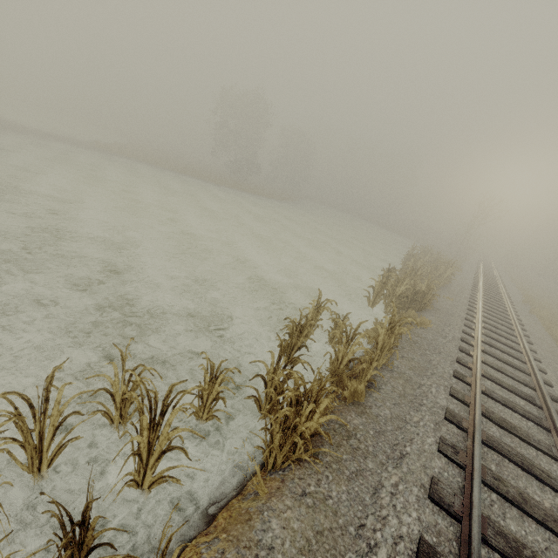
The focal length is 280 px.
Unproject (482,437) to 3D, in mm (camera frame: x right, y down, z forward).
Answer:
(3663, 2847, 5020)

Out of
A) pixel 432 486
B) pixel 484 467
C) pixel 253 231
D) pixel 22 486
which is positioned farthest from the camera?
pixel 253 231

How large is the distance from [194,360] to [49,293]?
386 centimetres

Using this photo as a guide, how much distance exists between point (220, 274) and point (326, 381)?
25.5ft

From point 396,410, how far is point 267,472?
279 cm

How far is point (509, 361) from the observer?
8758mm

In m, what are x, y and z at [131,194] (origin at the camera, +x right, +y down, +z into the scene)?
(-9.26, -5.27, 17.48)

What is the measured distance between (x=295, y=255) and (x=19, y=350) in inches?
508

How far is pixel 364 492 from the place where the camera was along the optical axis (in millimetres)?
3631

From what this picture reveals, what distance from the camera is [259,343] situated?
732cm

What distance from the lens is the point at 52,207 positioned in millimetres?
11375

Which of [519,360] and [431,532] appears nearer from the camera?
[431,532]

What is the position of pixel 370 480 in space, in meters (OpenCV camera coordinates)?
(1.26, 2.76, 3.81)

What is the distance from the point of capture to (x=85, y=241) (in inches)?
375

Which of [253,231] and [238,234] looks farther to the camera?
[253,231]

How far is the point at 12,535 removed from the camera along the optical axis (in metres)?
2.89

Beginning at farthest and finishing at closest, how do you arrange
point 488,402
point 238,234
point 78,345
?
point 238,234 > point 488,402 > point 78,345

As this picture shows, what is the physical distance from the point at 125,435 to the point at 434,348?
818cm

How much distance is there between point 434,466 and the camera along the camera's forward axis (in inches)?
165

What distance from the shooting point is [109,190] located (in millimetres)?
16766

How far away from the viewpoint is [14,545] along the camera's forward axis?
9.31 ft

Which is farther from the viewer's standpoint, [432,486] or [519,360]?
[519,360]

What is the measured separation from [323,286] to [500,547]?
1007 centimetres
